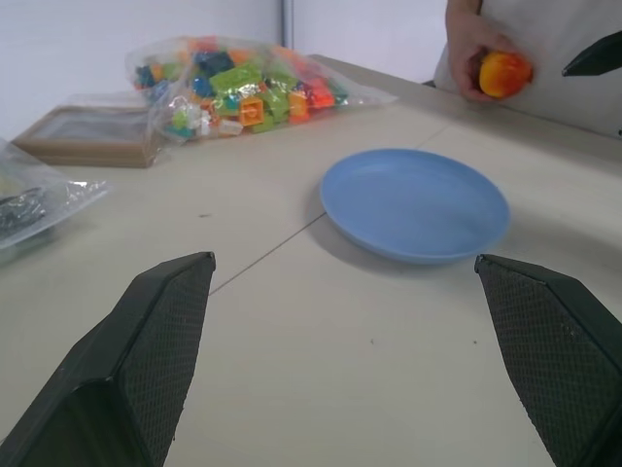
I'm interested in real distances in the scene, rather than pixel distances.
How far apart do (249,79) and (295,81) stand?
0.074m

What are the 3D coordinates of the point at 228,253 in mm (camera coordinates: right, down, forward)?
(-80, 17, 368)

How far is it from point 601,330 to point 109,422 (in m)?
0.081

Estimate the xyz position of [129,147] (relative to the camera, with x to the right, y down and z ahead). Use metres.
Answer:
(-0.235, -0.114, 0.491)

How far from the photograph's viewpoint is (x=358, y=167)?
1.547 feet

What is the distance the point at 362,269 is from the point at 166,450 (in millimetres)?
291

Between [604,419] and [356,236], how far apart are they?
29.9 cm

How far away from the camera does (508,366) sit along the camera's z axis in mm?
88

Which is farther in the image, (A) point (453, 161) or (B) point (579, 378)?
(A) point (453, 161)

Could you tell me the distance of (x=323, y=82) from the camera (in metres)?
0.624

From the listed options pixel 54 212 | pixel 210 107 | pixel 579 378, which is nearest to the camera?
pixel 579 378

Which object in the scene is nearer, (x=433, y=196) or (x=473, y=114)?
(x=433, y=196)

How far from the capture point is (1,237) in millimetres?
329

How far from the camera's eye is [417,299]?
0.325 m

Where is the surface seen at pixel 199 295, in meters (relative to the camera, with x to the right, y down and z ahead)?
(-0.027, 0.014, 0.092)

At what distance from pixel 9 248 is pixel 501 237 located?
1.547ft

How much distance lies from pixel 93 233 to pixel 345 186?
10.72 inches

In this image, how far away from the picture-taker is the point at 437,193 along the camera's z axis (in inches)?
17.31

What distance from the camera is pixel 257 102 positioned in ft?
1.801

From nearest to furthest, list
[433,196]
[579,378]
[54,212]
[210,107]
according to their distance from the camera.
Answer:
1. [579,378]
2. [54,212]
3. [433,196]
4. [210,107]

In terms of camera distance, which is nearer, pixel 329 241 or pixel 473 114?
pixel 329 241

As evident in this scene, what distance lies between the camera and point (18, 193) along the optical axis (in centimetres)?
37.4

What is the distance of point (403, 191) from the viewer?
1.453 feet
